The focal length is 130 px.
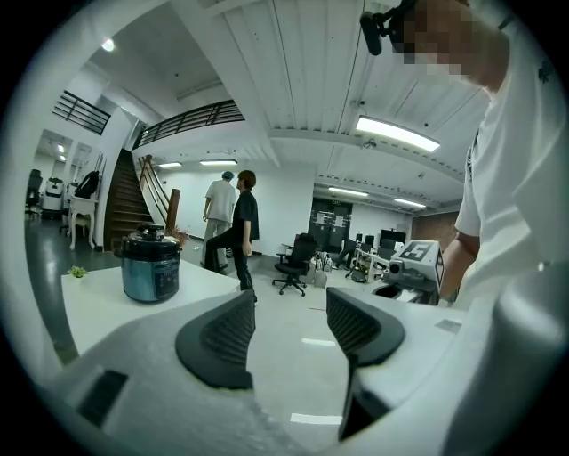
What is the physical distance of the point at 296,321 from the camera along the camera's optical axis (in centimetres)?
150.9

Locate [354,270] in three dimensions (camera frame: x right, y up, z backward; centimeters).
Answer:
(179.0, -122.9, -336.3)

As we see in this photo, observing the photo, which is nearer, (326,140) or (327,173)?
(326,140)

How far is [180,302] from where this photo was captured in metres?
0.43

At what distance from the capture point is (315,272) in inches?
115.63

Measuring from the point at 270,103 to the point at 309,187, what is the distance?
2.15 metres

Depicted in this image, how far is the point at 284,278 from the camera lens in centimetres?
292.8

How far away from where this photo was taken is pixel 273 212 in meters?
3.48

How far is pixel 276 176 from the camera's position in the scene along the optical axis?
350.9 cm

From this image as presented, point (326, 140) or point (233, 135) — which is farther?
point (233, 135)

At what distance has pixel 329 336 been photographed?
126.0cm

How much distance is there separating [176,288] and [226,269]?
73.13 inches

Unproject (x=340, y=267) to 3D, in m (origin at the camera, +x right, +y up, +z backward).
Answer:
(1.888, -1.530, -4.566)

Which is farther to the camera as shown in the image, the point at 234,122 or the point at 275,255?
the point at 275,255

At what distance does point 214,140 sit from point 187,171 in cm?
221.0

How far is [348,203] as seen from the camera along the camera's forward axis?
4.96 meters

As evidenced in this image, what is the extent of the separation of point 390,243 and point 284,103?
3.44m

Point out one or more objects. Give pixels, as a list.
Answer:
- cooker (148, 264)
